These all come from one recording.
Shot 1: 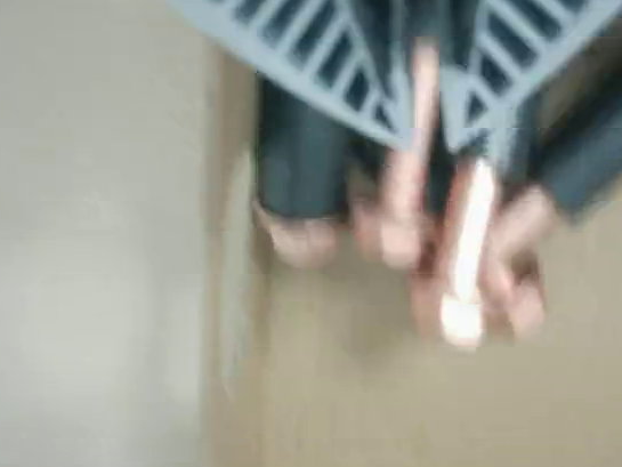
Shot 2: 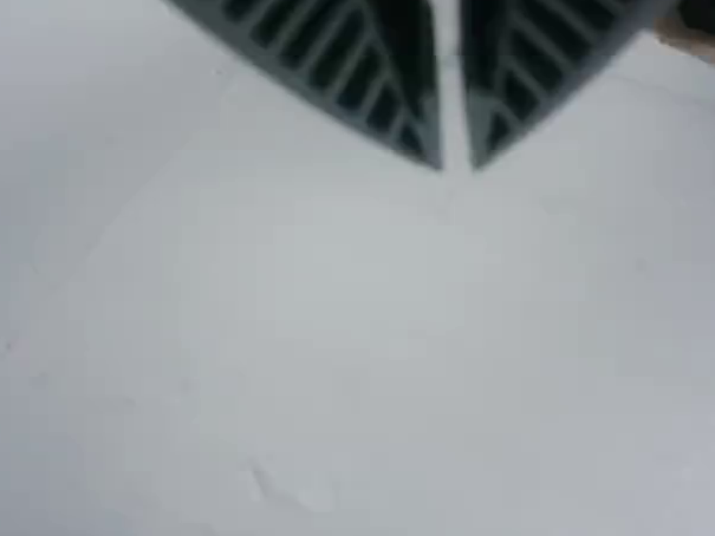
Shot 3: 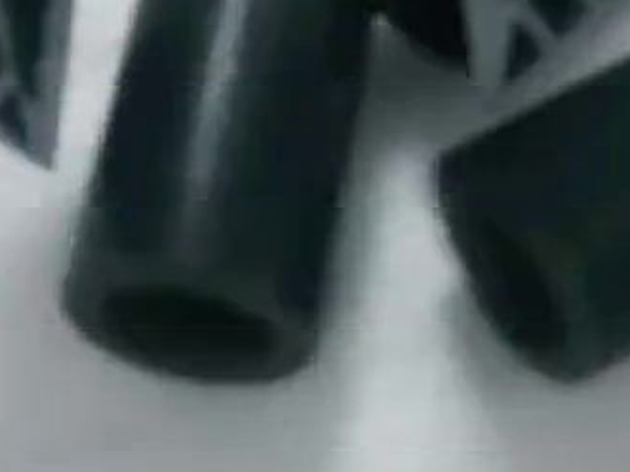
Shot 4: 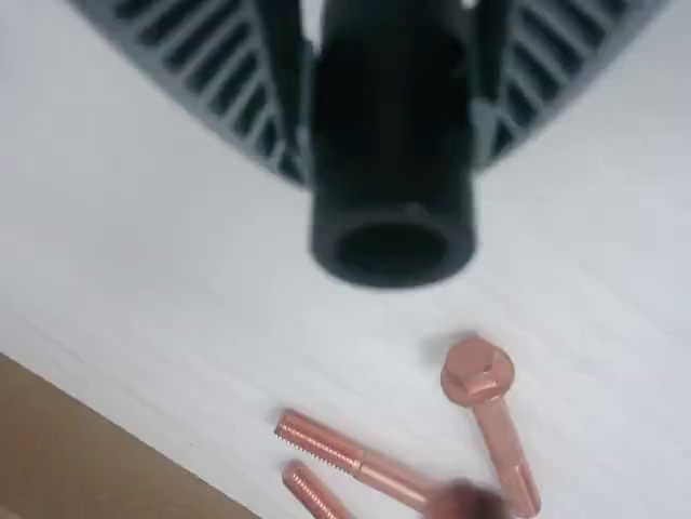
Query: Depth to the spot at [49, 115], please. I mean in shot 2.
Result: 191 mm
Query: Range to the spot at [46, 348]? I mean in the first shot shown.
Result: 214 mm
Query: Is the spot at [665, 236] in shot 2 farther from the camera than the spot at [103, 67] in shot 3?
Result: Yes
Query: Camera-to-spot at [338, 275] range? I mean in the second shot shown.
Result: 224 mm
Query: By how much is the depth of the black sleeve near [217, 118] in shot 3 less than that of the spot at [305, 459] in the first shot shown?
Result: 80 mm
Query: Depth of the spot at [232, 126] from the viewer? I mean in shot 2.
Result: 192 mm
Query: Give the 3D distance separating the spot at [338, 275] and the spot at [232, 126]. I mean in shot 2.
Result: 73 mm
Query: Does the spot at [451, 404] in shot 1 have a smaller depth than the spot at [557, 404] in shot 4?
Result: Yes
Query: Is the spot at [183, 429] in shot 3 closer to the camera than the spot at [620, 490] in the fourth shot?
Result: Yes
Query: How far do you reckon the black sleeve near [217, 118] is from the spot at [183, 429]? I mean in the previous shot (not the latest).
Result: 73 mm
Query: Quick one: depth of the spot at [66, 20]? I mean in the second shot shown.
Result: 174 mm
